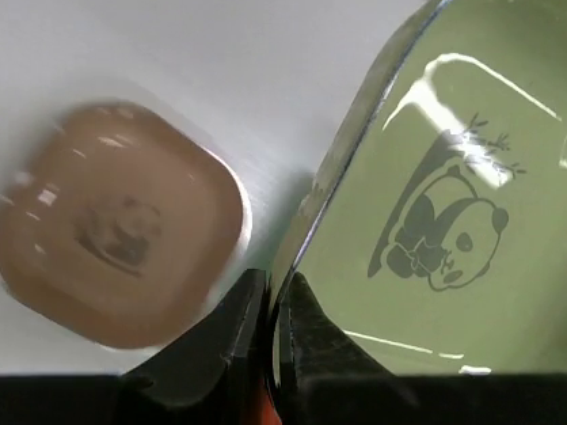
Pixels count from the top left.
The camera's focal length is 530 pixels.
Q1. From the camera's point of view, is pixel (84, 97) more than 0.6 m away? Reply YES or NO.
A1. NO

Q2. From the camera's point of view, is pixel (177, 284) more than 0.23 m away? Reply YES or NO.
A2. YES

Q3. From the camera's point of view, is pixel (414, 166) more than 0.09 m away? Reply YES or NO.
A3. YES

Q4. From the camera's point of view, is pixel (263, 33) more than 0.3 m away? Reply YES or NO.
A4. YES

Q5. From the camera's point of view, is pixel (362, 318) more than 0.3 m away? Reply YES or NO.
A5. NO

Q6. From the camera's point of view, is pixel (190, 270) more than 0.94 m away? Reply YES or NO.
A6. NO

